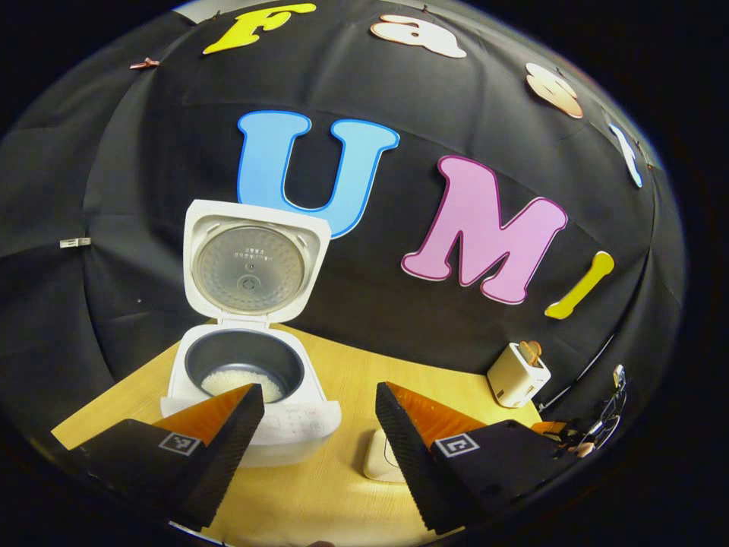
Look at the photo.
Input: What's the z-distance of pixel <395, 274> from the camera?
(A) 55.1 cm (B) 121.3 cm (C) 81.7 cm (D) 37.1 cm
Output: (A)
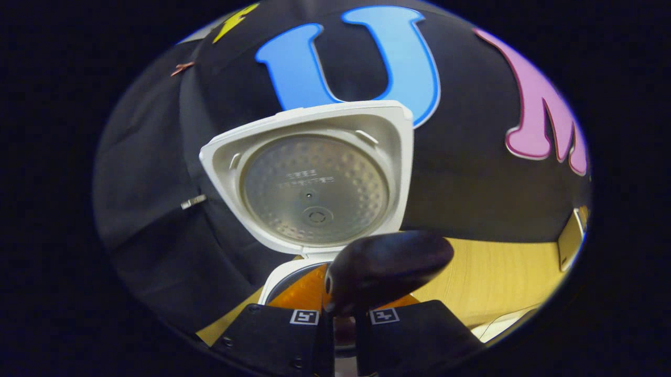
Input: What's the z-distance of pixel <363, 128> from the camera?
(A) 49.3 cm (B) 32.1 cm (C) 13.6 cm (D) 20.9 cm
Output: (C)
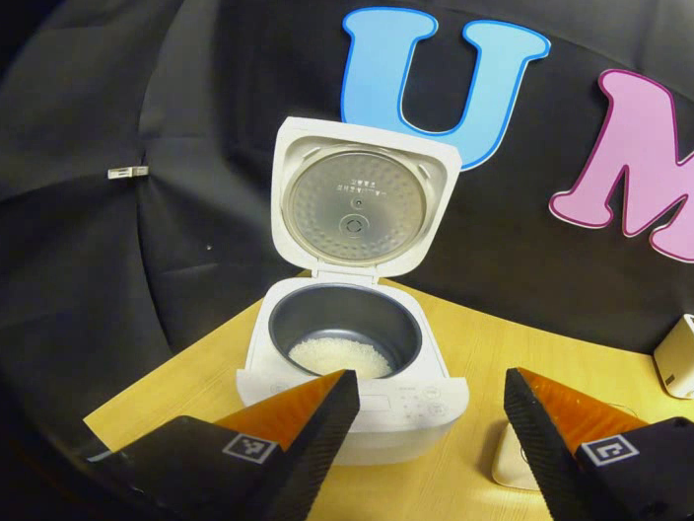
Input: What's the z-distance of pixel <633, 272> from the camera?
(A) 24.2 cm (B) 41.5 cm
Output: (B)
